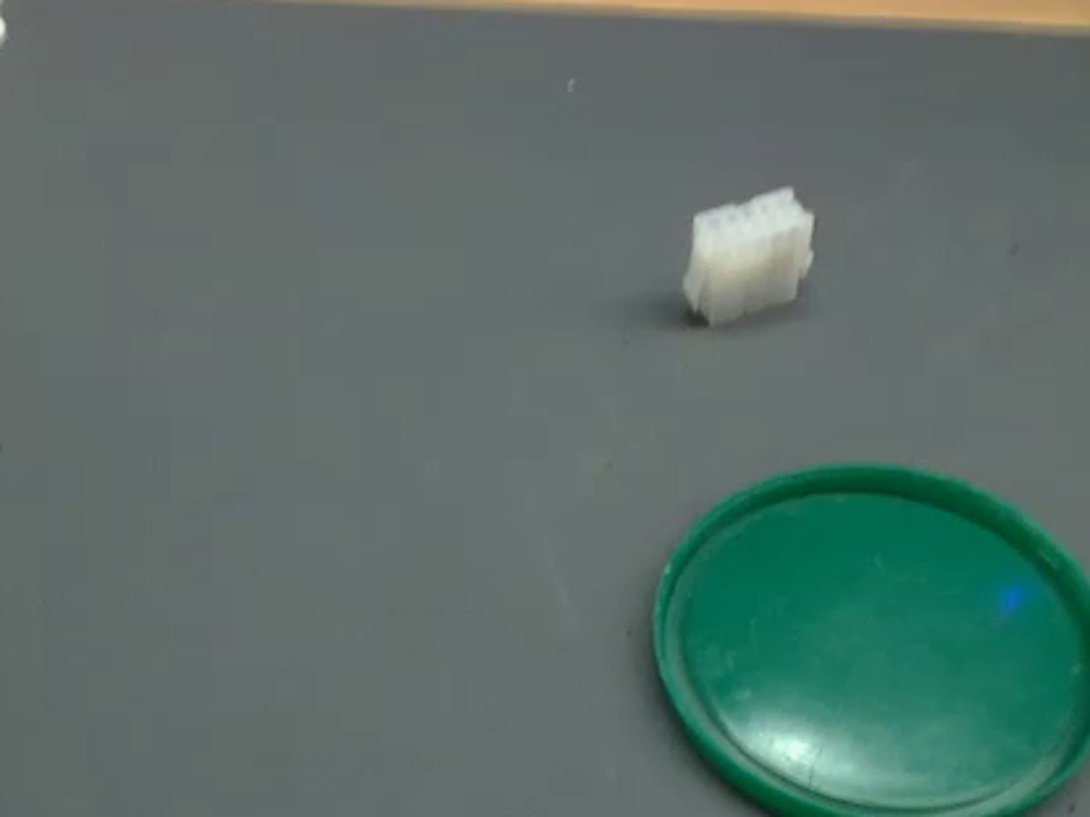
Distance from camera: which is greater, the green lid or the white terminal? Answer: The white terminal, it's more distant.
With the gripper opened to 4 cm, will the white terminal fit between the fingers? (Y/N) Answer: Y
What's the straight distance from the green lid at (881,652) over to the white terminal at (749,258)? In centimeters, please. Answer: Best guess: 10.3 cm.
